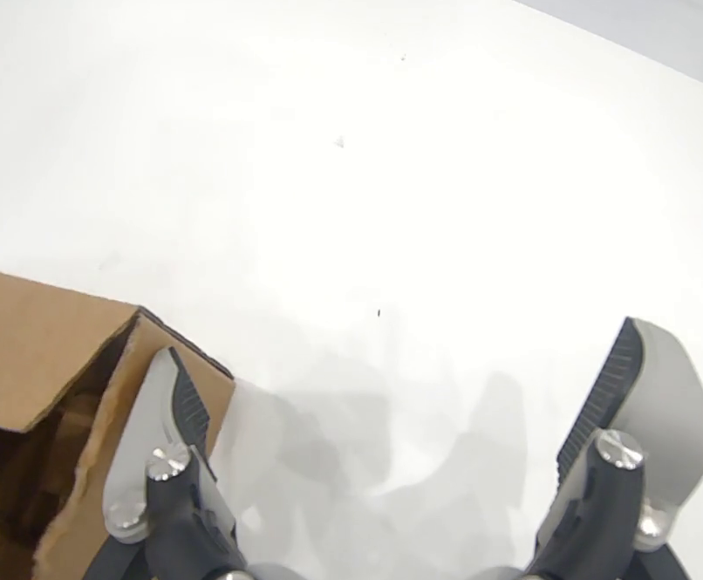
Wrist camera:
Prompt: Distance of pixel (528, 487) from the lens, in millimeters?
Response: 165

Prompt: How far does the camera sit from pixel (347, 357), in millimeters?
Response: 190

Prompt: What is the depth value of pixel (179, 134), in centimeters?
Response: 24.7

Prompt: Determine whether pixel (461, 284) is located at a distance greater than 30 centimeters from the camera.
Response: no

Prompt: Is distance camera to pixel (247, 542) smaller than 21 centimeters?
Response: yes

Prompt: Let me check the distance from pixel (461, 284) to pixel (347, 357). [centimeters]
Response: 6.8

